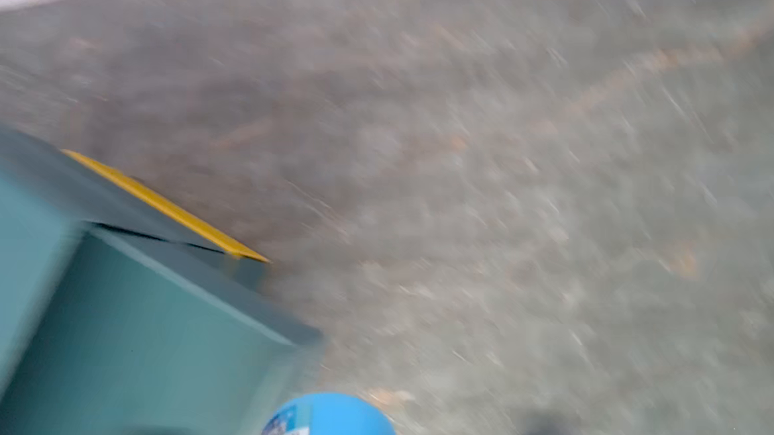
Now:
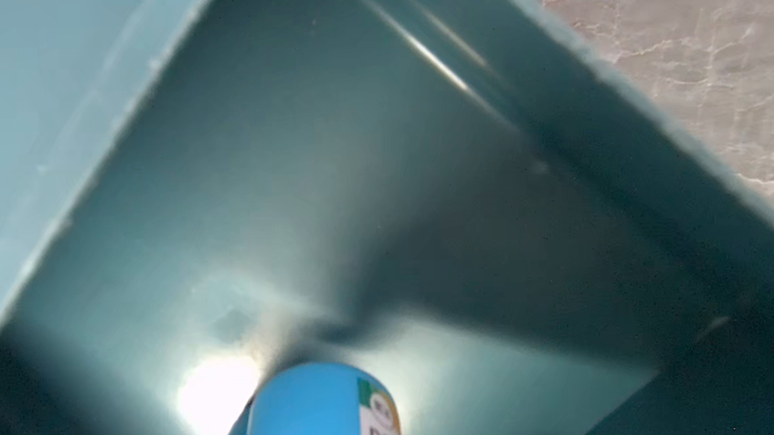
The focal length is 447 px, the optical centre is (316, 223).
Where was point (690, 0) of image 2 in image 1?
[400, 178]
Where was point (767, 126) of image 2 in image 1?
[465, 235]
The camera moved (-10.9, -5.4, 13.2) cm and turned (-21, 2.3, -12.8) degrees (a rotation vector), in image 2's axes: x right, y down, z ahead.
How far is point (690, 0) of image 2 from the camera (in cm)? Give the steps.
In image 1: (400, 178)
Lens distortion: small, but non-square pixels can throw off triangulation
Depth ≈ 22.6 cm
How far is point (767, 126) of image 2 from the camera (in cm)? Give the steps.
In image 1: (465, 235)
Lens distortion: small
Corrected for the turn = (465, 235) rotated by (21, -2.3, 12.8) degrees = (464, 101)
Disparity in x = 464 - 767 = -303 px
Pixels from centre = 464 - 316 = 148 px
Depth = (focal length * move right - pixels from centre * move ahead) / disparity = (447 * (-10.9) - 148 * 13.2) / (-303) = (-4872.3 - 1953.6) / (-303) = -6825.9 / (-303) = 22.5 cm
